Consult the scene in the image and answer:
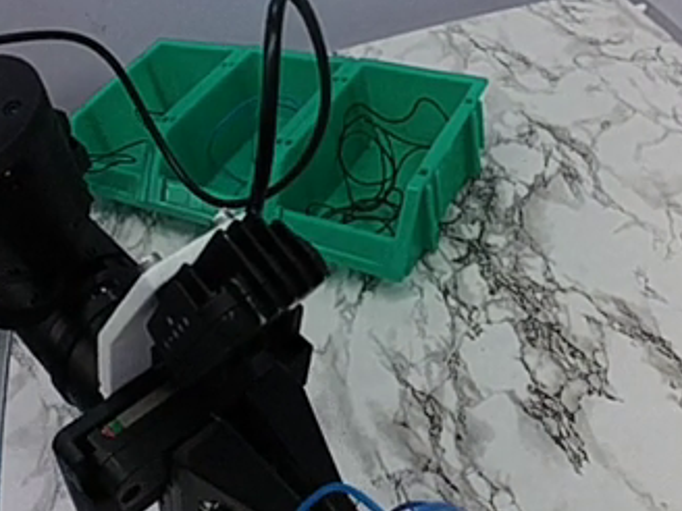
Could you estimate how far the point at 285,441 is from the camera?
0.223m

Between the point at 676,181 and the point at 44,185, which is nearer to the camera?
the point at 44,185

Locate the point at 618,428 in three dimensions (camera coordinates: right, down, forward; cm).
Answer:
(17.0, 10.8, 41.1)

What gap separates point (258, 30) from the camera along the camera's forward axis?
824 millimetres

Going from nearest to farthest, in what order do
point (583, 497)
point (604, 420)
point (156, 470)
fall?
1. point (156, 470)
2. point (583, 497)
3. point (604, 420)

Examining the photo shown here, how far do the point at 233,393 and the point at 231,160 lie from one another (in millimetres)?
467

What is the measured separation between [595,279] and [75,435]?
0.396 m

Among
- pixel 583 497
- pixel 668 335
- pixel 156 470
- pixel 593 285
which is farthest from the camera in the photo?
pixel 593 285

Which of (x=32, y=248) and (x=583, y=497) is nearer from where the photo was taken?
(x=32, y=248)

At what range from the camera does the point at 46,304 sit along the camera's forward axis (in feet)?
0.807

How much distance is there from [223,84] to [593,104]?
13.57 inches

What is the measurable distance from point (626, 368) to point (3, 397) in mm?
463

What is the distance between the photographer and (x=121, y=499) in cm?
20.8

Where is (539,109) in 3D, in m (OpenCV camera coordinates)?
(0.186, -0.138, 0.646)

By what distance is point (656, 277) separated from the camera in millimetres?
485

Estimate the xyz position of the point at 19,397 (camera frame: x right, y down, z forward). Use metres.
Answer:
(-0.251, 0.111, 0.517)

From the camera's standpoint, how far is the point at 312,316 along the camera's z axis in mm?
522

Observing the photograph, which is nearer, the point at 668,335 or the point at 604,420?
the point at 604,420

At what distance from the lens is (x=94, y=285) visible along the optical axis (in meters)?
0.252

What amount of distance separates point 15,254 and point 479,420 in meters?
0.307

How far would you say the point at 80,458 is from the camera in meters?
0.199

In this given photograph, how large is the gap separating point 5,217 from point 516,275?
0.383 metres

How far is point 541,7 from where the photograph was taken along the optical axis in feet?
2.570
